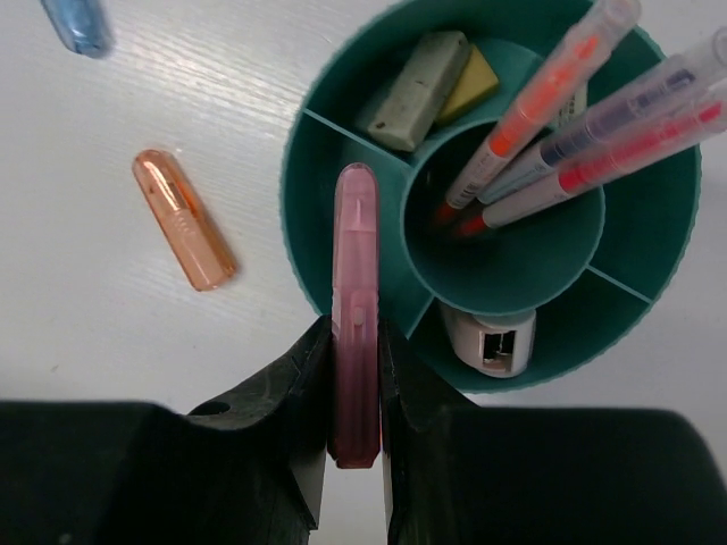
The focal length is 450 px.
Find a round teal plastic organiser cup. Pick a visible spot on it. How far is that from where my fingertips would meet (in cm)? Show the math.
Where the fingertips would meet: pixel (355, 326), depth ≈ 14.9 cm
Round teal plastic organiser cup: pixel (584, 295), depth ≈ 19.0 cm
Forward = object depth − fingertip depth = 19.0 − 14.9 = 4.1 cm
Right of the fingertips ≈ 9.6 cm
Down from the fingertips ≈ -0.8 cm
Straight-line distance = √(forward² + right² + down²) = √(4.1² + 9.6² + (-0.8)²) = 10.5 cm
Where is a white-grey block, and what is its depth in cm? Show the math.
Pixel: (402, 122)
Edges: (398, 75), (443, 101)
Size in the image = √((443 − 398)² + (101 − 75)²) = 52 px
Physical size ≈ 2.1 cm
Distance = focal length × physical size ÷ size in the image = 450 × 2.1 ÷ 52 = 18.2 cm
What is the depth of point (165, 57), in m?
0.237
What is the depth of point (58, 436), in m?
0.033
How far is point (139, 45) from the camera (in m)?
0.236
